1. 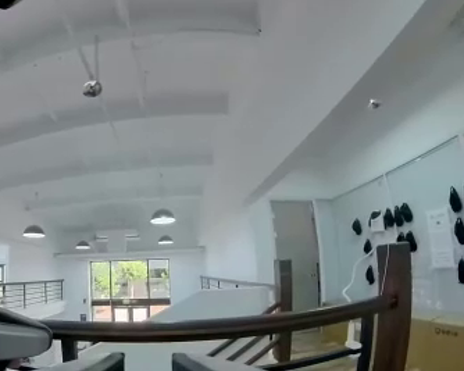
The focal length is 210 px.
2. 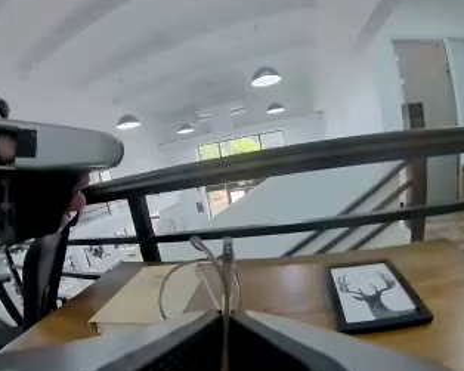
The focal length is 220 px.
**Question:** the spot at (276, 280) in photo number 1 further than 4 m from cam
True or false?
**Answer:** false

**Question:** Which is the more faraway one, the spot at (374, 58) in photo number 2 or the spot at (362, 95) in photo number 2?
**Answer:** the spot at (362, 95) in photo number 2

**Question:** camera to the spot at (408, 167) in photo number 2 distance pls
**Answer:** 1.68 m

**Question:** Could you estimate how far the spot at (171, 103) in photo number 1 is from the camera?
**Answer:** 3.23 m

